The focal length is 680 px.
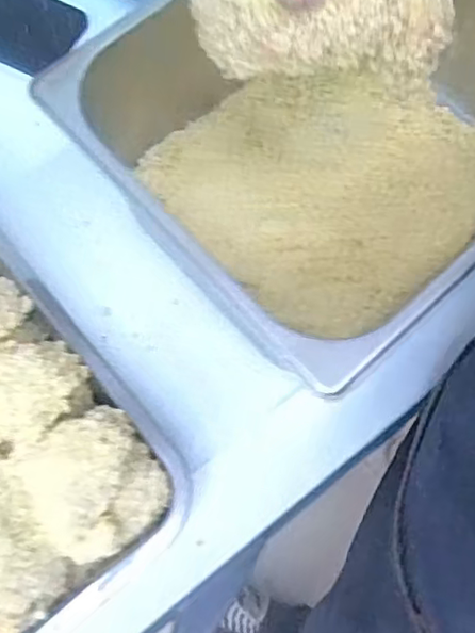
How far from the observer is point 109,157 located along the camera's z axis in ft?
1.290

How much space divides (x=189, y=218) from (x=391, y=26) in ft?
0.686

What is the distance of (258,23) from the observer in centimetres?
35.7

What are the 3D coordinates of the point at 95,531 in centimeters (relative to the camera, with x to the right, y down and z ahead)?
(-8.4, 12.6, 41.0)

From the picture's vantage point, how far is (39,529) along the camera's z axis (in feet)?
1.338

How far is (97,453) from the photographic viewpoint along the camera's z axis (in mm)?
411

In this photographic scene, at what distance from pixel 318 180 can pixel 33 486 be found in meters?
0.311

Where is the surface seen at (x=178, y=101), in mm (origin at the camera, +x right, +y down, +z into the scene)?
(-48, -173, 540)

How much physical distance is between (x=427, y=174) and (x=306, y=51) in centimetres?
20.5

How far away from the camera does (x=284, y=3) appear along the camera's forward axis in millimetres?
348

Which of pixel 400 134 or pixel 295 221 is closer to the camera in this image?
pixel 295 221

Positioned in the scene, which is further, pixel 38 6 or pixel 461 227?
pixel 38 6

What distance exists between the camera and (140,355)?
509 millimetres

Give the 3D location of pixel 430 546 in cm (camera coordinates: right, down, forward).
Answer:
(10.6, 12.5, 38.5)

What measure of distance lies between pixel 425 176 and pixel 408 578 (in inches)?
11.42

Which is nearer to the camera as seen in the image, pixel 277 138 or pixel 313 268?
pixel 313 268

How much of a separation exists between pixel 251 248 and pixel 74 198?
160mm

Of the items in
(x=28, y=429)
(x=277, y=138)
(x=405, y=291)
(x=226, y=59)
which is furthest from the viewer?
(x=277, y=138)

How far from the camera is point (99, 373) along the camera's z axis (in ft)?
1.630

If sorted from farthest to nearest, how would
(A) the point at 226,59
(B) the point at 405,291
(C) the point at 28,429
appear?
(B) the point at 405,291, (C) the point at 28,429, (A) the point at 226,59

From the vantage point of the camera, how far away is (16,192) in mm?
543

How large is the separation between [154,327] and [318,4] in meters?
0.263

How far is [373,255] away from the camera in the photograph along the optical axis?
1.645 ft
